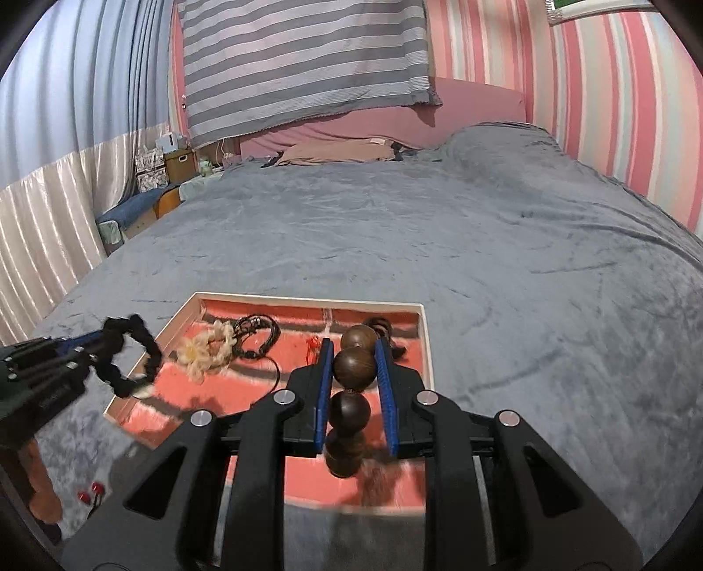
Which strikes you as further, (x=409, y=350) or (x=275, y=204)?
(x=275, y=204)

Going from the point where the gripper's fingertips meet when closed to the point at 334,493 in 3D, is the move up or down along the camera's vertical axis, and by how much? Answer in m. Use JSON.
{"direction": "down", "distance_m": 0.139}

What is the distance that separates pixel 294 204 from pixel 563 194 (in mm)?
761

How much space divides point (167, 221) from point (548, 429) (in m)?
1.089

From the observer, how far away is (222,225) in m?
0.688

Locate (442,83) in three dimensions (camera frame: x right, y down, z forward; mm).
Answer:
(589, -1265, 1346)

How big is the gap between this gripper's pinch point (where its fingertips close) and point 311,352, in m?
0.192

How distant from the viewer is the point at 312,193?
86.2 centimetres

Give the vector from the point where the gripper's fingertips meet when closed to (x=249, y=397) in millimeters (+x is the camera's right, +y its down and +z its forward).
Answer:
(-109, 88, 125)

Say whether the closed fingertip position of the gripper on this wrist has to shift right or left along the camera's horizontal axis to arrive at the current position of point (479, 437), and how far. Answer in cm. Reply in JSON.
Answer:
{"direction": "right", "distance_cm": 3.5}

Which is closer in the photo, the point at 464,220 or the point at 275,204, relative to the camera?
the point at 464,220

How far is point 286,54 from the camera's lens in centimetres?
125.3

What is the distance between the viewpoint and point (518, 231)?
0.539 meters

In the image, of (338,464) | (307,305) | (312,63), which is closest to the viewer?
(338,464)

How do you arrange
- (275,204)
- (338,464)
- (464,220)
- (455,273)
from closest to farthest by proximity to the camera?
(338,464) < (455,273) < (464,220) < (275,204)

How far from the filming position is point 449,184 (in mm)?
912

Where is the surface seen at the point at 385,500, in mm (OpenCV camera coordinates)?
(28, 178, 163)

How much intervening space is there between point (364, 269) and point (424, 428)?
395 millimetres

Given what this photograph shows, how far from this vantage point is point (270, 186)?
0.987m

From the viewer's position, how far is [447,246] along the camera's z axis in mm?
521

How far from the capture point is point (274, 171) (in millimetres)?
1236

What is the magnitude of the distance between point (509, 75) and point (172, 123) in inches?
105.52

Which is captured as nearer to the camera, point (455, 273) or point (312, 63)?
point (455, 273)

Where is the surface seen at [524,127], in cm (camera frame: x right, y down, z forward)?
(104.1, -91.6, 119.4)

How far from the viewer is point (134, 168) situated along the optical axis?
142.3 centimetres

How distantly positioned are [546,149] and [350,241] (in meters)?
1.260

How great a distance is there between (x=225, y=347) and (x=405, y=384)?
10.65 inches
